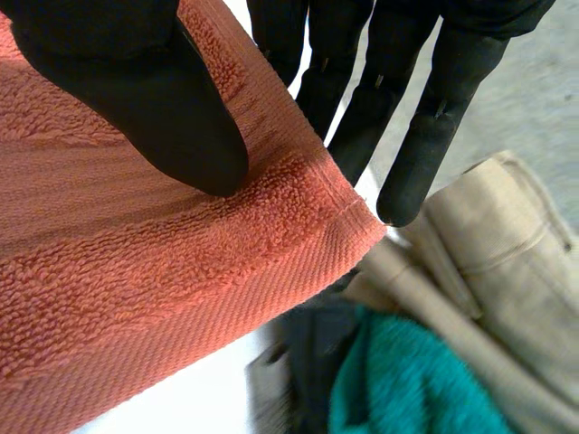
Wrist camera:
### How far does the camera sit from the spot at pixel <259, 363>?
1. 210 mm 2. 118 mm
1.

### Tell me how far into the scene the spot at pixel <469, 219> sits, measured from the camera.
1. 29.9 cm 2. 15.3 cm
2.

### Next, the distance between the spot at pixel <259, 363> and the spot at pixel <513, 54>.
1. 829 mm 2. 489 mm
2.

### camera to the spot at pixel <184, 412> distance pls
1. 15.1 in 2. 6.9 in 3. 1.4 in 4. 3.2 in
2.

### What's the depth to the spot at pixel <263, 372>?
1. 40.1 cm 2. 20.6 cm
2.

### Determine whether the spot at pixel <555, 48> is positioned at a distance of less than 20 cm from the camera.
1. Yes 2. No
2.

